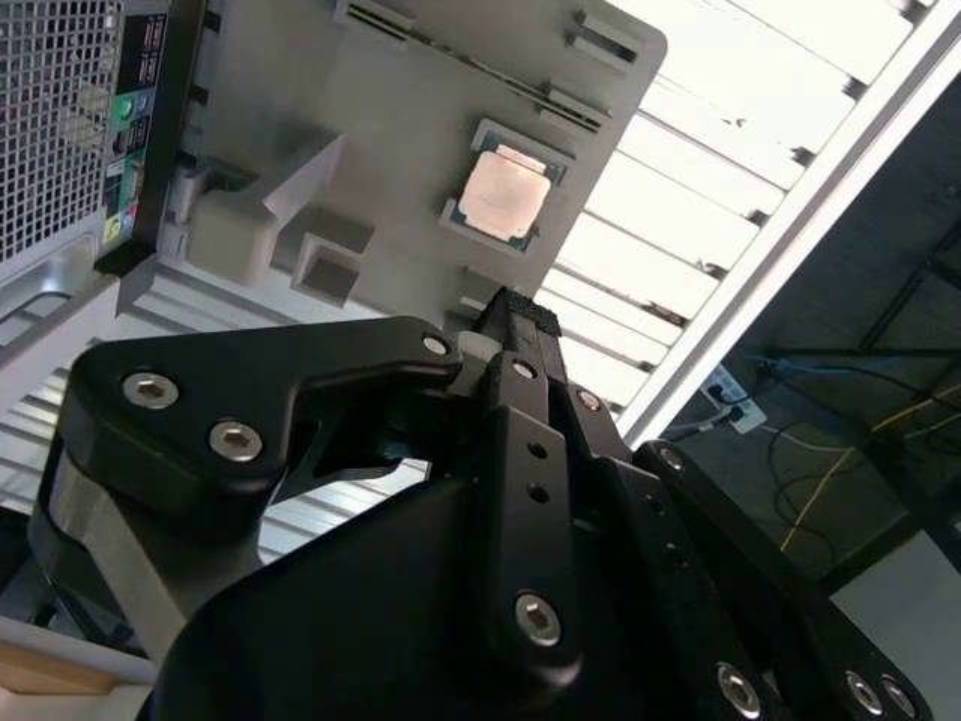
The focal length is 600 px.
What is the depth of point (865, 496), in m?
1.526
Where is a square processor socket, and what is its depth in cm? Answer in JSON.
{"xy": [508, 187], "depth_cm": 32.8}
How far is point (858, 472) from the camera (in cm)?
147.9
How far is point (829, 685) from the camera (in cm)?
8.1
